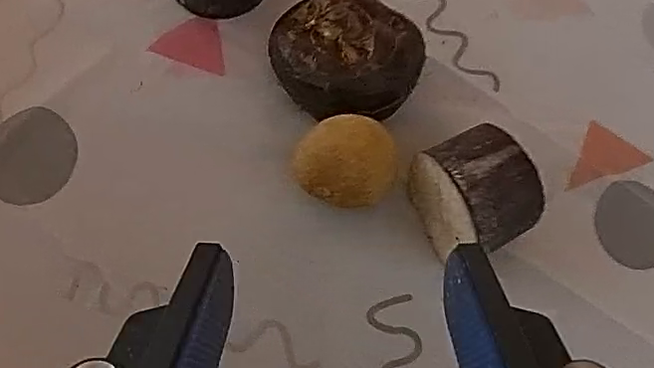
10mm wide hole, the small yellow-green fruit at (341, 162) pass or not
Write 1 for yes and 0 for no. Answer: 0
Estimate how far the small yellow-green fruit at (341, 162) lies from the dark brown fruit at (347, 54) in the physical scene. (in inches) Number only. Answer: 1.3
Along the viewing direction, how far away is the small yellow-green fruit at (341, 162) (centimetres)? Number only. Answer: 15.7
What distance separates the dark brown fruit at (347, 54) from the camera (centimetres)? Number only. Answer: 17.1
